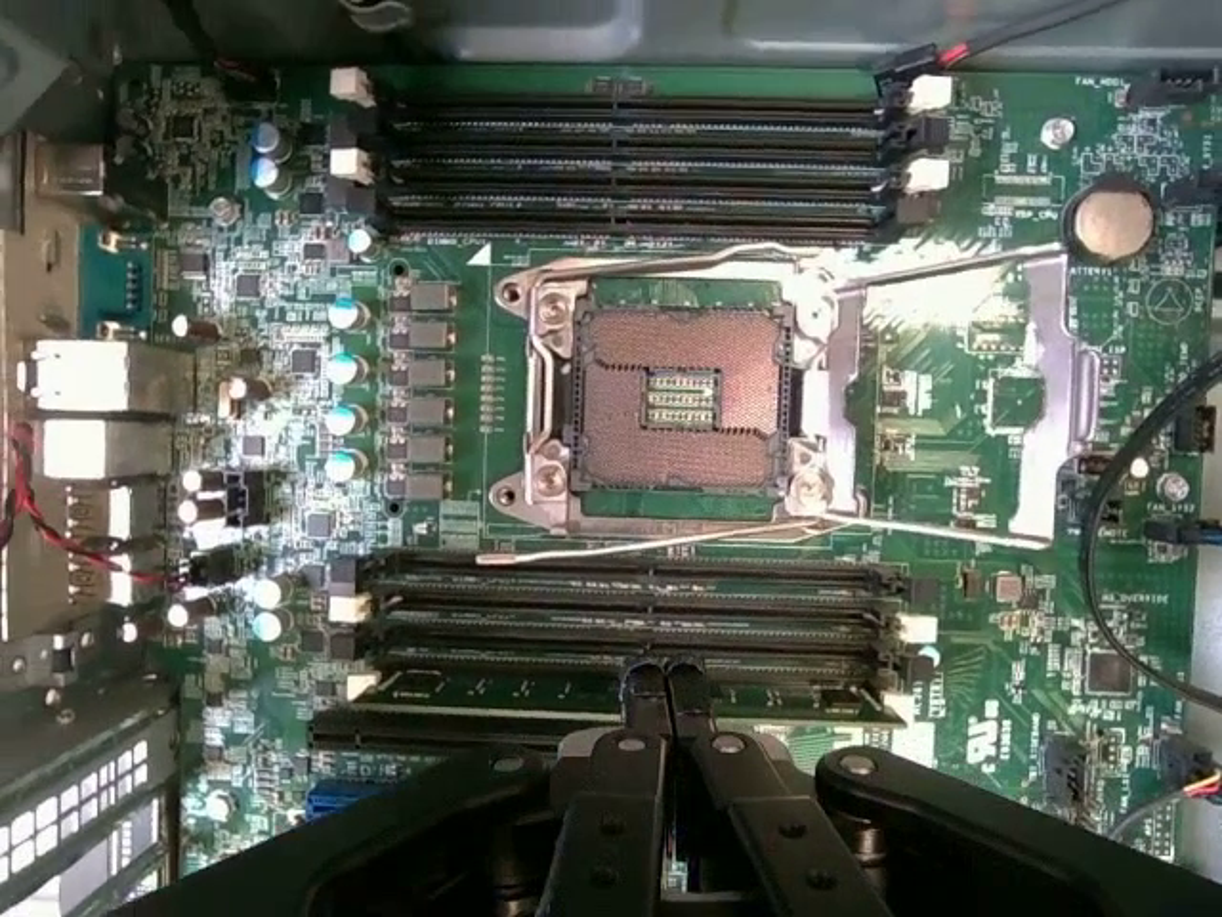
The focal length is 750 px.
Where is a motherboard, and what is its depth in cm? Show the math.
Position in the image: (592, 367)
Endpoints: (137, 469), (1105, 463)
Apparent size = sqrt((1105 - 137)**2 + (469 - 463)**2) = 968 px
True size ~ 25.3 cm
Distance = focal length * true size / apparent size = 750 * 25.3 / 968 = 19.6 cm
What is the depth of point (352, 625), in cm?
20.4
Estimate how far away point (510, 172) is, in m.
0.203
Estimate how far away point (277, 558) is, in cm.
21.3
